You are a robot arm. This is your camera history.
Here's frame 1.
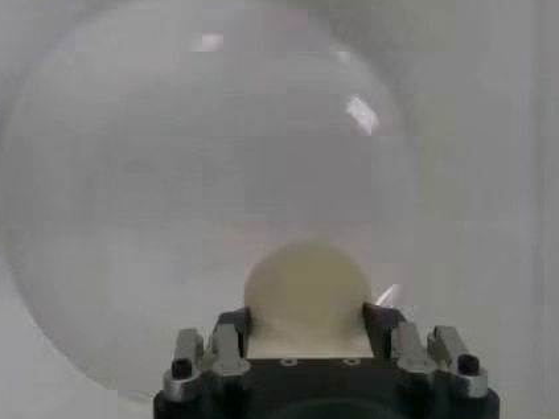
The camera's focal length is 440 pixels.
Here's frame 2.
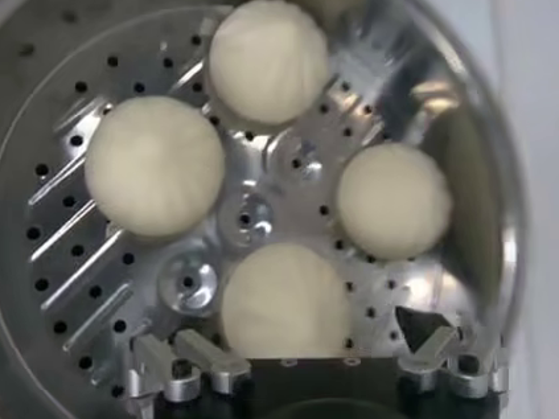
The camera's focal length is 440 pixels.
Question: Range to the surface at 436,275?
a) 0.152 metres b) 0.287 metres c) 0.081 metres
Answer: b) 0.287 metres

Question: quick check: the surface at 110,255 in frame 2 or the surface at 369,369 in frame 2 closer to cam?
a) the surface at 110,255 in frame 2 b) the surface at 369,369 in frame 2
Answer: b) the surface at 369,369 in frame 2

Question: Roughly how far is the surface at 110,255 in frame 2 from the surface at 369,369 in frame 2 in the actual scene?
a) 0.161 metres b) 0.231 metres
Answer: a) 0.161 metres

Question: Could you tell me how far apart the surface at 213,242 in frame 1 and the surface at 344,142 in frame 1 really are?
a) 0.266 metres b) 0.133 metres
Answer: b) 0.133 metres

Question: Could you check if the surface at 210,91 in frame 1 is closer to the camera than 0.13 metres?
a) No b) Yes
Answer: a) No

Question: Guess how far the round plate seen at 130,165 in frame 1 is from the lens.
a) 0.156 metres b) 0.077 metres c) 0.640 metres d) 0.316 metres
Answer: d) 0.316 metres

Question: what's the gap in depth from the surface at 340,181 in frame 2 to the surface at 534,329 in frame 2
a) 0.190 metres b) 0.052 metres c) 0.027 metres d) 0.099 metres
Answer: a) 0.190 metres

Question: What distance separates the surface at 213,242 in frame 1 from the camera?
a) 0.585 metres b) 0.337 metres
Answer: b) 0.337 metres

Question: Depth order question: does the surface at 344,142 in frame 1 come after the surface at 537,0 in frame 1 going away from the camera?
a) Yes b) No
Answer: b) No

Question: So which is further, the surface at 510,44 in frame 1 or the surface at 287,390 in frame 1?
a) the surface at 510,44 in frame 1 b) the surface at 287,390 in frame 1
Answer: a) the surface at 510,44 in frame 1

